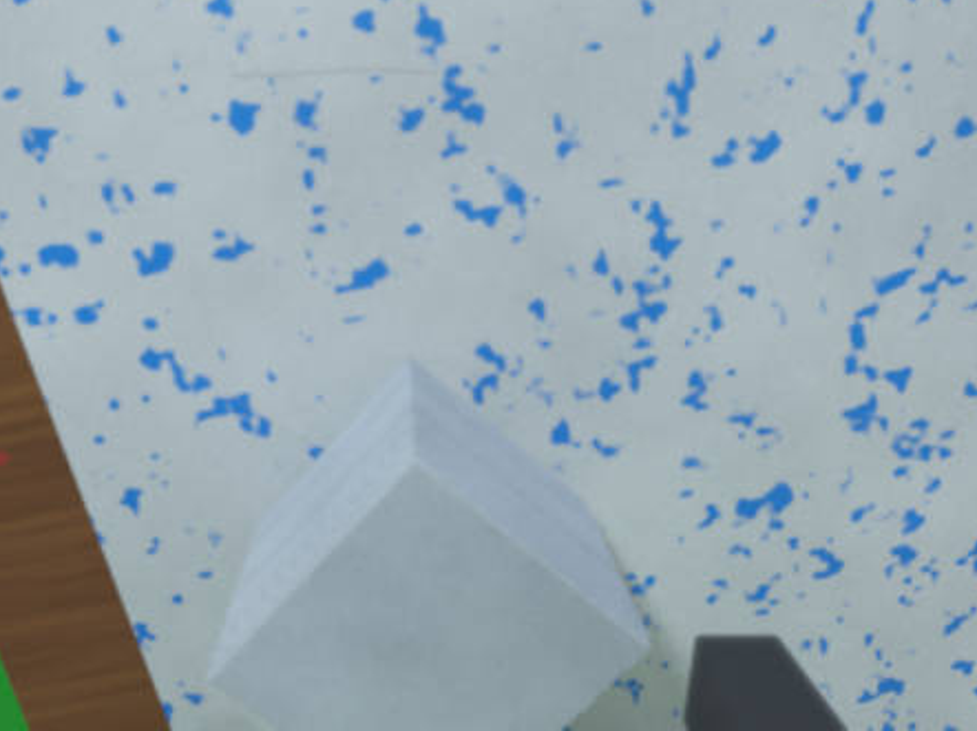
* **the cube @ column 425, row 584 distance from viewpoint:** 0.09 meters
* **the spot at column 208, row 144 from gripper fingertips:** 0.07 meters
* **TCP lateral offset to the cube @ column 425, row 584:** Right: 0.01 meters
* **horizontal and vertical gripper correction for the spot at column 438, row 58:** Right: 0.01 meters and up: 0.06 meters
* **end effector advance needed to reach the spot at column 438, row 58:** 0.05 meters
